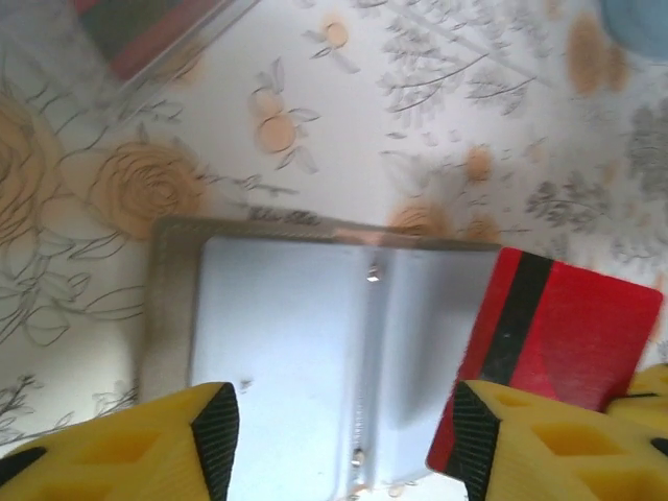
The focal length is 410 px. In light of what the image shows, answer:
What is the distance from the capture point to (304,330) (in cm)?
13.2

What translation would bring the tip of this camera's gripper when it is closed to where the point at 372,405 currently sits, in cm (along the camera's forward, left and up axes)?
(5.7, -1.1, -2.3)

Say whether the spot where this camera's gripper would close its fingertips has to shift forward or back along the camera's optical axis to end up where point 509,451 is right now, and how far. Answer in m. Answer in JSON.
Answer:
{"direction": "back", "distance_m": 0.024}

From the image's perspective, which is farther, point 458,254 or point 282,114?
point 458,254

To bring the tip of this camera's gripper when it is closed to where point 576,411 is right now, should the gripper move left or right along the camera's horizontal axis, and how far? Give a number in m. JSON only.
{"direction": "right", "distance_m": 0.041}

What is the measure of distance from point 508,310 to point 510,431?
7.5cm

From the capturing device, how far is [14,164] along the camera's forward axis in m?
0.094

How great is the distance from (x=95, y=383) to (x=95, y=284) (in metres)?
0.027

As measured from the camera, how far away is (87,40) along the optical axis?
99 millimetres

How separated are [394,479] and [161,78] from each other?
165 mm

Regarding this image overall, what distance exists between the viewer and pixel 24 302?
0.097m

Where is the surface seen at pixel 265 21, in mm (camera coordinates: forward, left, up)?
(125, 22, 71)

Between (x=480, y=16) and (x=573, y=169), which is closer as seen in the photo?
(x=480, y=16)

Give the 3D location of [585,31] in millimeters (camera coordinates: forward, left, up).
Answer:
(234, -144, 128)

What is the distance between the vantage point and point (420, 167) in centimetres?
16.8

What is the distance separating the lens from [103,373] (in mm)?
108

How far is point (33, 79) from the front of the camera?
0.309 ft

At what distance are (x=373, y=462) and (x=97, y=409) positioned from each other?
98 millimetres

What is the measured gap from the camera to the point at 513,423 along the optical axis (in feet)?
0.226

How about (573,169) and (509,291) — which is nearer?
(509,291)

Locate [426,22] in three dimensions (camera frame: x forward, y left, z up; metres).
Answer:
(0.163, -0.036, 0.093)

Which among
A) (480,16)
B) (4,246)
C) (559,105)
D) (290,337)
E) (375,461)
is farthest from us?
(559,105)

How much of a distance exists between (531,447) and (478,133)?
0.511 feet

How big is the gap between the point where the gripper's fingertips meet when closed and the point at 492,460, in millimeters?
33

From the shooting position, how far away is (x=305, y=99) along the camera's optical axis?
13.5 centimetres

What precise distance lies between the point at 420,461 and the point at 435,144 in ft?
0.438

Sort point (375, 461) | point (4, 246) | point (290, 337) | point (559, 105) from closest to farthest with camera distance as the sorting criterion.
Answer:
point (4, 246) < point (290, 337) < point (375, 461) < point (559, 105)
